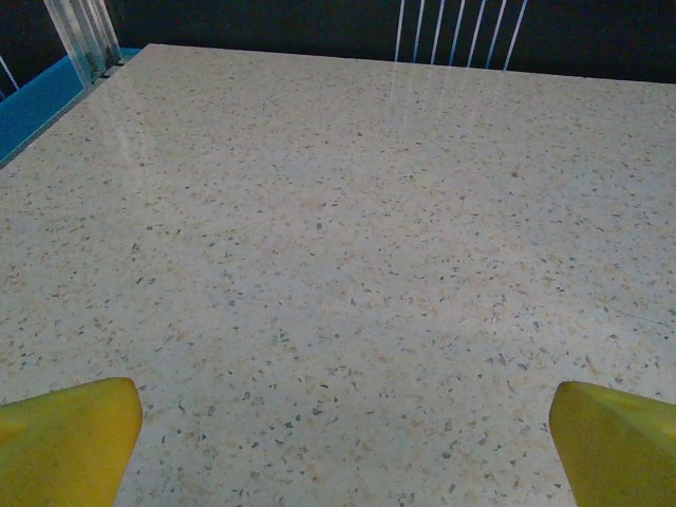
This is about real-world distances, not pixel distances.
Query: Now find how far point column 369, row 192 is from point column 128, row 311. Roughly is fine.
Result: Approximately 154 mm.
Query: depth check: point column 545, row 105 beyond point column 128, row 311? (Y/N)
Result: Y.
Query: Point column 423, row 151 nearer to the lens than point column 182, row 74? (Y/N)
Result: Y.
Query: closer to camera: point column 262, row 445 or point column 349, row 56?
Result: Point column 262, row 445.
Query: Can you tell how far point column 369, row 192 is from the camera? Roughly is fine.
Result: Approximately 265 mm.
